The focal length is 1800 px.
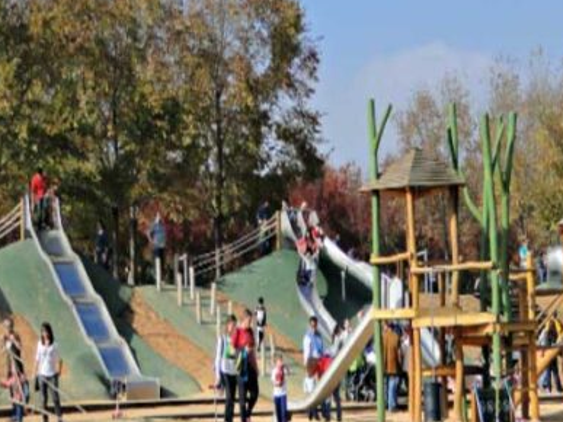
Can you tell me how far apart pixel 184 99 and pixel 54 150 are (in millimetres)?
6234

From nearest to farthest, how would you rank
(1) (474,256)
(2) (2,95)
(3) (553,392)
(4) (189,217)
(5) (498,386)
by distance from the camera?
(5) (498,386)
(3) (553,392)
(2) (2,95)
(4) (189,217)
(1) (474,256)

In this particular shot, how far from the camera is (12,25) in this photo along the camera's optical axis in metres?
51.6

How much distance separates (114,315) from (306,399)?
53.6ft

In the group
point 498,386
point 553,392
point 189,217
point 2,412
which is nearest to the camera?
point 498,386

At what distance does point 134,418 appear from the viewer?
32.9m

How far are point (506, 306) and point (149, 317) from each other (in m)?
20.5

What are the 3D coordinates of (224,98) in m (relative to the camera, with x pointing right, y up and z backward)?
(-1.87, 3.72, -59.40)

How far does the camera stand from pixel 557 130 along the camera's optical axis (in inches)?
2641

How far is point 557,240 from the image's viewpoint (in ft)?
229

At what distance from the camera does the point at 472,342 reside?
28.8m

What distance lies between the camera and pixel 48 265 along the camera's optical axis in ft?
151

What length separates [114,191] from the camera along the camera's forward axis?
185 ft

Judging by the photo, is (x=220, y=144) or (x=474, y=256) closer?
(x=220, y=144)

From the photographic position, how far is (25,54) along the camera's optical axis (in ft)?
170

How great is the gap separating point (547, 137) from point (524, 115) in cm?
463

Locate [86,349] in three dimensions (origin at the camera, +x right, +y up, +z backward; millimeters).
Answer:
(-4564, -3254, -42368)

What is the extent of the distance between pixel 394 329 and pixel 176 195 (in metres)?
26.1

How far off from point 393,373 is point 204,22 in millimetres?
29058

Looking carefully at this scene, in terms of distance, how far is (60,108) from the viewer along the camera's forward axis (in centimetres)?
5416

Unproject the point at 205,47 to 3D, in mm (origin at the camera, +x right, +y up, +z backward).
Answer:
(-2497, 5404, -59527)

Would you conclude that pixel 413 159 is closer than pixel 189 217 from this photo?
Yes

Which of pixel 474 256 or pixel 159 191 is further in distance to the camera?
pixel 474 256
